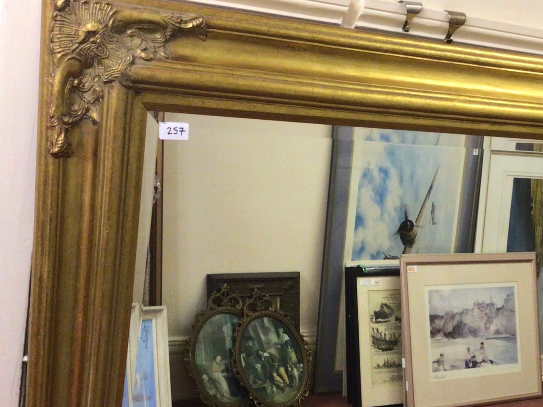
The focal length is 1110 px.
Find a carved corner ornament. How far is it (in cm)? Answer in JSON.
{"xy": [100, 56], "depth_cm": 153.9}
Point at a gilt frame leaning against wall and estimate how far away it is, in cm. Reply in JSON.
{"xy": [102, 247], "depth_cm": 161.4}
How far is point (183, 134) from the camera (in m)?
1.651
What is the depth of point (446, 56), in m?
1.756
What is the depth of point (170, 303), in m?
1.769
